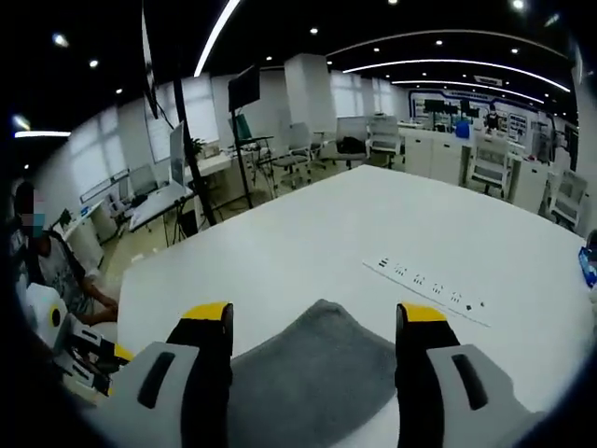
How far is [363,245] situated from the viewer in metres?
0.44

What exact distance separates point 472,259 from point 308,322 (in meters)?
0.38

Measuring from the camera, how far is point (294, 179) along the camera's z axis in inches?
125.02

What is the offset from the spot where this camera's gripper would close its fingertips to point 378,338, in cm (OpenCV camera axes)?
(8.8, 11.6, 10.6)

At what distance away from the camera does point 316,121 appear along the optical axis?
395.1 centimetres

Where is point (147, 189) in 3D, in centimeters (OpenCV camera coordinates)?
(-274.1, -51.2, 250.4)

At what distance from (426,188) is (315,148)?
2925 millimetres

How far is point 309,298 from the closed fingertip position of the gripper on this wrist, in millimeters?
223

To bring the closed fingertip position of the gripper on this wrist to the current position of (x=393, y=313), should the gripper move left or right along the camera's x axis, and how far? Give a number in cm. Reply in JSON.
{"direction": "right", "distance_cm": 12.6}

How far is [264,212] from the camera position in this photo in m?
0.66

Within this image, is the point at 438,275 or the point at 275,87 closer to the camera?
the point at 438,275

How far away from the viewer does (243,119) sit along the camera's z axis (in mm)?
1502

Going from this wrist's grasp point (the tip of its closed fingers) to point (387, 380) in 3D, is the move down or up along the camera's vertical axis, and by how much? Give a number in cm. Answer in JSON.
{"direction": "down", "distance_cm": 15.2}

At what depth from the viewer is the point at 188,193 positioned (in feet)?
1.91

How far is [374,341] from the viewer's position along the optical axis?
0.23m

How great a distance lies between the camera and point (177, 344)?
5.6 cm

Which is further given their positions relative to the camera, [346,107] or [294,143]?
[346,107]

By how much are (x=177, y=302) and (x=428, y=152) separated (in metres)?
2.67

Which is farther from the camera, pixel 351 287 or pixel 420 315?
pixel 351 287

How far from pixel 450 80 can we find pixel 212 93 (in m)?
6.86

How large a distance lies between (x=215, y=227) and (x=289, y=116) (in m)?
4.80

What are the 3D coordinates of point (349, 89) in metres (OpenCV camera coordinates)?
(1.225, -3.954, 4.988)

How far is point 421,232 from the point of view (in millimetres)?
446

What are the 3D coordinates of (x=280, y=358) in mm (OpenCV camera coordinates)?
(-41, 198, 227)

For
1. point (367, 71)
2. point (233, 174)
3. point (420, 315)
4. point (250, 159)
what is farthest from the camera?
point (367, 71)

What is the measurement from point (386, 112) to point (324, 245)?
6740 mm

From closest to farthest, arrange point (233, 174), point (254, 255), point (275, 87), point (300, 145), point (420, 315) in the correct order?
point (420, 315) → point (254, 255) → point (233, 174) → point (300, 145) → point (275, 87)
